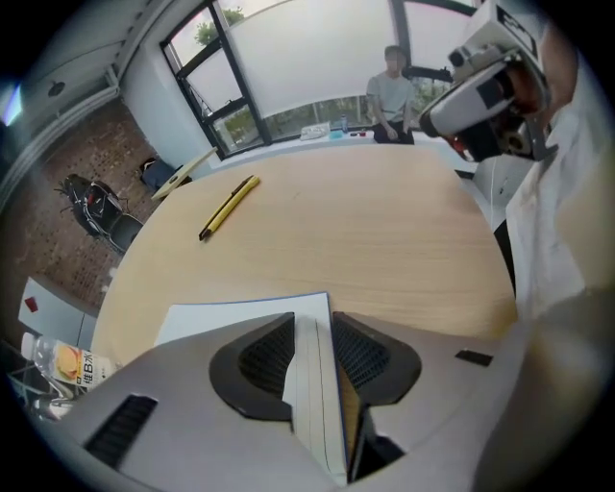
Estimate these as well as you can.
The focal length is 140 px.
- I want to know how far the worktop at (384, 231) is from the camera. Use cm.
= 14.2
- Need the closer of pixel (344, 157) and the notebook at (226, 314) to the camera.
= notebook at (226, 314)
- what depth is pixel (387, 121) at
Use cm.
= 100.5
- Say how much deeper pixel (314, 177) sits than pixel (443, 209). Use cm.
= 9.2
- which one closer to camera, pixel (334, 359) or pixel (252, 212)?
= pixel (334, 359)
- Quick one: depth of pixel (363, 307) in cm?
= 10.7
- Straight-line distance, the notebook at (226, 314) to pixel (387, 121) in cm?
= 169.0
